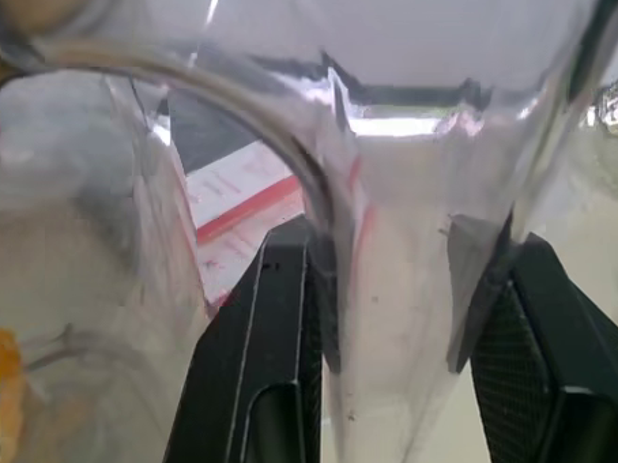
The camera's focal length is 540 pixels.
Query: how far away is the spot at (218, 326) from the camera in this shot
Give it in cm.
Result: 6.7 centimeters
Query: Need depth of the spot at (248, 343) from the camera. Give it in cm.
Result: 6.4 centimeters
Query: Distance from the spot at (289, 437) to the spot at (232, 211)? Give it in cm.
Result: 35.6 centimeters
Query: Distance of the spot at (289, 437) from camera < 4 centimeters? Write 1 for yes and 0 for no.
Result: 0
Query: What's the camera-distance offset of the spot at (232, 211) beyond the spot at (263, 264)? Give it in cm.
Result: 33.9 centimeters
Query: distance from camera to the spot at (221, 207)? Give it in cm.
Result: 41.6 centimeters
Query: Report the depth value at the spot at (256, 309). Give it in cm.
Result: 6.8 centimeters
